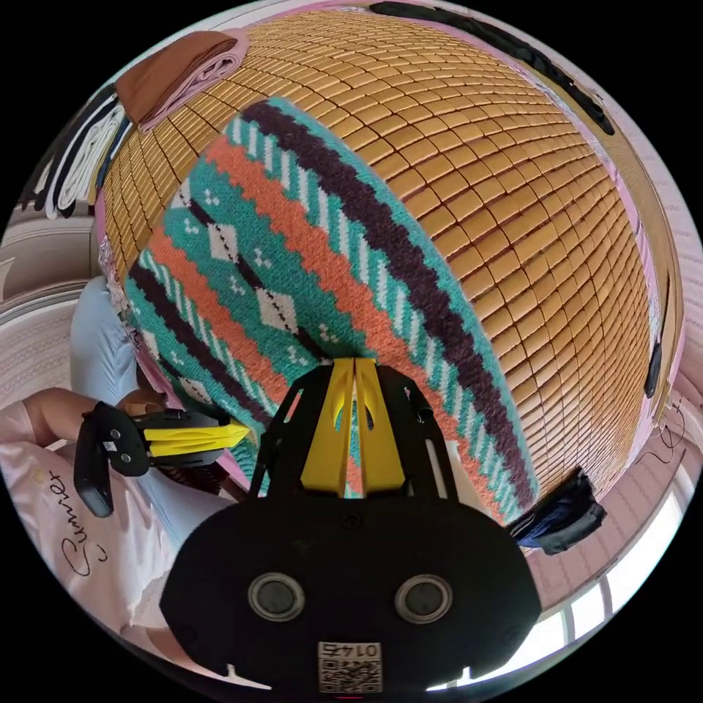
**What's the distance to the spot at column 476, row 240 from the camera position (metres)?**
Close to 0.153 metres.

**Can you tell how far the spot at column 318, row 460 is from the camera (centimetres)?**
6.5 centimetres from the camera.

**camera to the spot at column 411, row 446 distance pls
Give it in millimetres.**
Approximately 69 millimetres.

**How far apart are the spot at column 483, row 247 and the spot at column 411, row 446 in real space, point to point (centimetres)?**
Approximately 19.1 centimetres.

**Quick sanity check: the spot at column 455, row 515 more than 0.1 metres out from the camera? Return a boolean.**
False

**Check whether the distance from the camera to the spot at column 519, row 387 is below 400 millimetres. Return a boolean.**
True

